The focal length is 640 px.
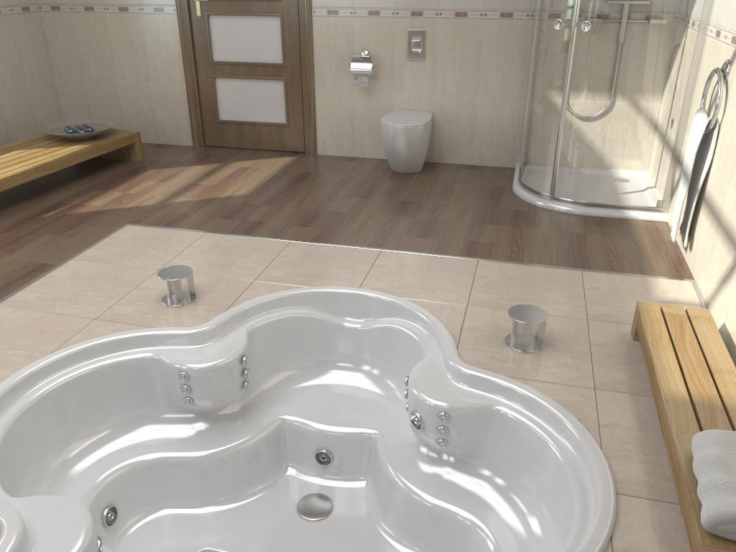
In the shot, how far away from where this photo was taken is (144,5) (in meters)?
4.84

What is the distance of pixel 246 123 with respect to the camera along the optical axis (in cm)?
506

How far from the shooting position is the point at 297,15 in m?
4.60

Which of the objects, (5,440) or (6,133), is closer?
(5,440)

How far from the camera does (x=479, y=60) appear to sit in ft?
14.5

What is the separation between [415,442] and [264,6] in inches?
137

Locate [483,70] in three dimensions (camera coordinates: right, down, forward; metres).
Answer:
(0.80, -1.43, 4.43)

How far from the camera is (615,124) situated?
140 inches

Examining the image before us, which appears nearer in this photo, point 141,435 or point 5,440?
point 5,440

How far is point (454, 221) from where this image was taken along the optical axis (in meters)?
3.69

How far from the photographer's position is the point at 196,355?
98.9 inches

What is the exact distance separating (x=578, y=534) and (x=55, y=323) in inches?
84.2

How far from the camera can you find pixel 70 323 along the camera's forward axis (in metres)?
2.64

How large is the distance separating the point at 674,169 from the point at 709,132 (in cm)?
64

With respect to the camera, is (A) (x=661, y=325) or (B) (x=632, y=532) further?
(A) (x=661, y=325)

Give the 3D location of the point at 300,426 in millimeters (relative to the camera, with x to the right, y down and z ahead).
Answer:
(-286, 635, 2688)

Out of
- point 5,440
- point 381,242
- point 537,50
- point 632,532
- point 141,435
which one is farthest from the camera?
point 537,50

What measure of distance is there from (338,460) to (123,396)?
3.00 ft

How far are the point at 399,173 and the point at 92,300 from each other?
2.40 metres

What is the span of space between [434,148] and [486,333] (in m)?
2.48

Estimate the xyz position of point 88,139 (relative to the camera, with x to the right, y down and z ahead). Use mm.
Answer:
(-1998, -972, 4548)

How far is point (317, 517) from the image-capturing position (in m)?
2.52

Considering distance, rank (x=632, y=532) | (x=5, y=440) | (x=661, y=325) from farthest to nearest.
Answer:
1. (x=661, y=325)
2. (x=5, y=440)
3. (x=632, y=532)
